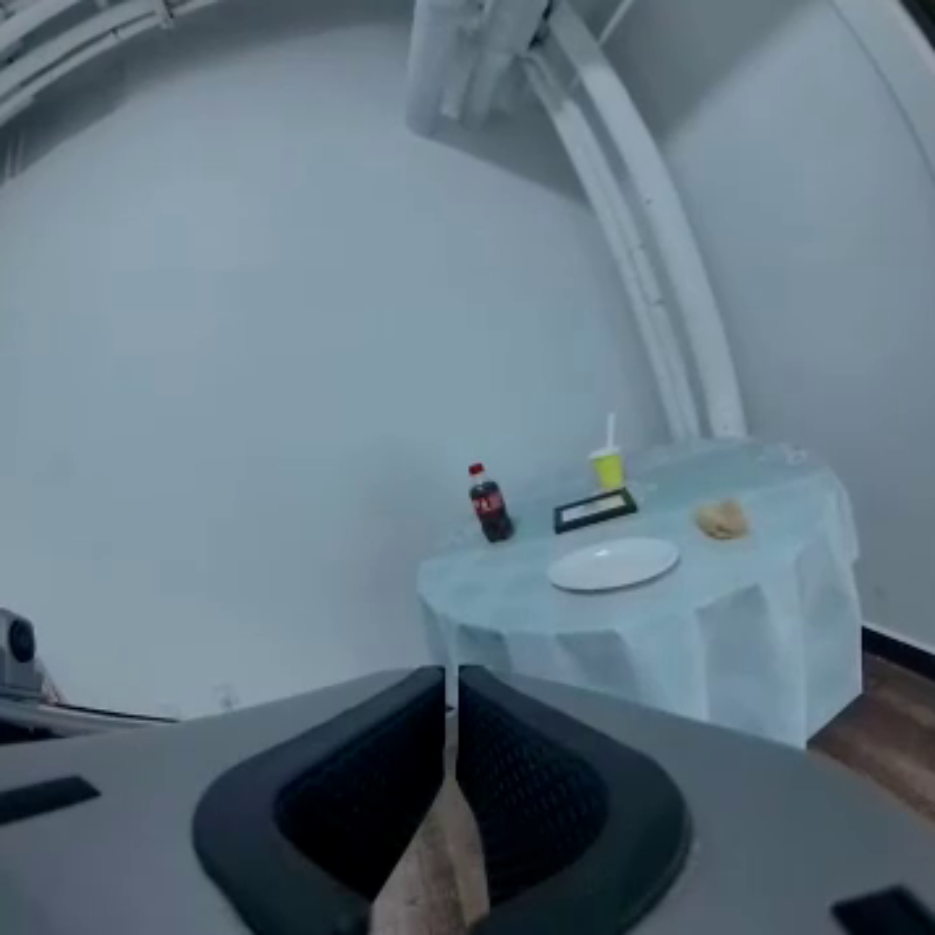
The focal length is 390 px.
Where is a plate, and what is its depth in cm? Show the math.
Pixel: (616, 567)
Opposite edges: (548, 576), (680, 554)
Apparent size = √((680 − 548)² + (576 − 554)²) = 134 px
Real size ≈ 17.9 cm
Depth = focal length × real size / apparent size = 390 × 17.9 / 134 = 52.1 cm
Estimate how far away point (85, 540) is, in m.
1.052
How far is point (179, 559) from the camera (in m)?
1.124
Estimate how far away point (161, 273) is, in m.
1.021
